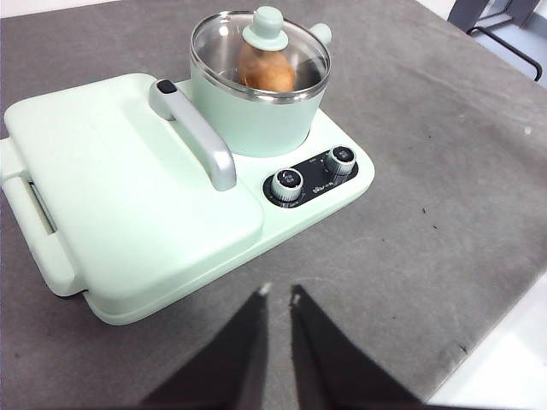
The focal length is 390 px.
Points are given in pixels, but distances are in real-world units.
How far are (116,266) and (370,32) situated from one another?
0.713m

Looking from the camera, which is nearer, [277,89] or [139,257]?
[139,257]

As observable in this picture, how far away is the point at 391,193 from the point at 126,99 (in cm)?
35.9

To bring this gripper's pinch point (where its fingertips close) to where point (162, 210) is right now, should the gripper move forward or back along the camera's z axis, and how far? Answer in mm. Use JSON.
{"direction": "forward", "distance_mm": 226}

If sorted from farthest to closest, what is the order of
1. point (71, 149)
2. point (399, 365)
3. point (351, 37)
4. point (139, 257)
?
point (351, 37)
point (399, 365)
point (71, 149)
point (139, 257)

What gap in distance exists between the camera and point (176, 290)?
1.123 ft

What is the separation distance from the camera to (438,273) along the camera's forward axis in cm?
47.6

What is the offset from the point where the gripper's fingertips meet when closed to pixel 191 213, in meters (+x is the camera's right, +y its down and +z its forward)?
(-0.081, -0.022, 0.230)

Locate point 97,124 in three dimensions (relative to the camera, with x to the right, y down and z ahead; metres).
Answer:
(-0.186, -0.083, 0.396)

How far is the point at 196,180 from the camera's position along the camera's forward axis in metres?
0.375

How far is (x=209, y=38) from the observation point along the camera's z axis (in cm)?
44.3

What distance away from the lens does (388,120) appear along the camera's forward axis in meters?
0.641

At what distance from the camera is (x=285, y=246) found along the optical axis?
1.500 ft

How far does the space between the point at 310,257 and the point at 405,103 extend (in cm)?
37.6

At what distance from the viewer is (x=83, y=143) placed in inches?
14.89

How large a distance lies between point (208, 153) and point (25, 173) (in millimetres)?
171

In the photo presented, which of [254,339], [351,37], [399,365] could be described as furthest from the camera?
[351,37]

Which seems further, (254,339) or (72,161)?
(72,161)

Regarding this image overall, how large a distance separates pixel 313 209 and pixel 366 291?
0.113 m

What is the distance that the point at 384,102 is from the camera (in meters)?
0.667

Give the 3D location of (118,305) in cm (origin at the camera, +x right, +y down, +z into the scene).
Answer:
(-12.8, 7.9, 30.9)

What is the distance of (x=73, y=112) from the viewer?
1.311 feet

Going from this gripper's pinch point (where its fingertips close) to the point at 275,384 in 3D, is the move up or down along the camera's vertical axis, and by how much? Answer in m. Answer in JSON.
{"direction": "down", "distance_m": 0.138}

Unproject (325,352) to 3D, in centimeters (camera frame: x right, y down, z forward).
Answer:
(0.9, 3.1, 8.2)

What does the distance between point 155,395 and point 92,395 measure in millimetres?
321

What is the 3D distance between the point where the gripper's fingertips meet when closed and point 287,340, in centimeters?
28.9

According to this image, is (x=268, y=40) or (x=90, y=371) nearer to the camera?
(x=90, y=371)
